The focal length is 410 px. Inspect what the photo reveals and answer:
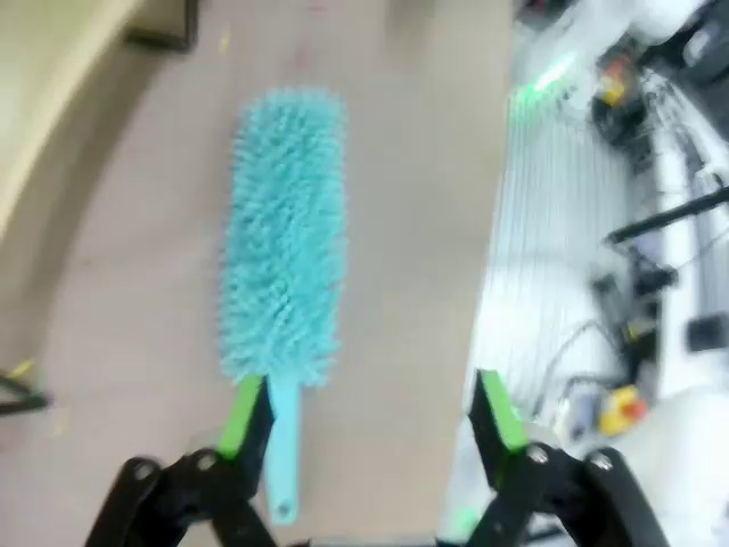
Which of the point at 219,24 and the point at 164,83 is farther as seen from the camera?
the point at 219,24

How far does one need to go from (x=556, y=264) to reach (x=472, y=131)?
0.345 metres

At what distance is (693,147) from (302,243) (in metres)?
1.131

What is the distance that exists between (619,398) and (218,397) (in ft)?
2.311

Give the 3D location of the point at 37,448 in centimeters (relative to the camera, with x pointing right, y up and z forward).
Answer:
(-31.7, -16.2, 28.3)

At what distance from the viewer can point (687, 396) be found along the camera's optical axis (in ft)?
1.056

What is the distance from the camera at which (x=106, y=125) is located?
0.361m

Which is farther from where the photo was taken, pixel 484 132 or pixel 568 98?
pixel 568 98

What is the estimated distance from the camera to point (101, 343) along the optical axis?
33.0cm

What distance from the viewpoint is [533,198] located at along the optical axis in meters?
0.734

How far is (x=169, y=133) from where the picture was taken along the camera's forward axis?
384mm

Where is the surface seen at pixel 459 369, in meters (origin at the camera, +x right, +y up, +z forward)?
(0.106, -0.102, 0.453)

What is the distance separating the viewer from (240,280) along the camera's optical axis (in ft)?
1.178

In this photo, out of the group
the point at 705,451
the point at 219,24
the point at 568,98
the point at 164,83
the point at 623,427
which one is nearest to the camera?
the point at 705,451

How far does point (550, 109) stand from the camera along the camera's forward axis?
2.603 feet

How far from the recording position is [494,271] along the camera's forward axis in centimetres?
67.2

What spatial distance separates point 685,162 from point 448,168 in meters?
0.828
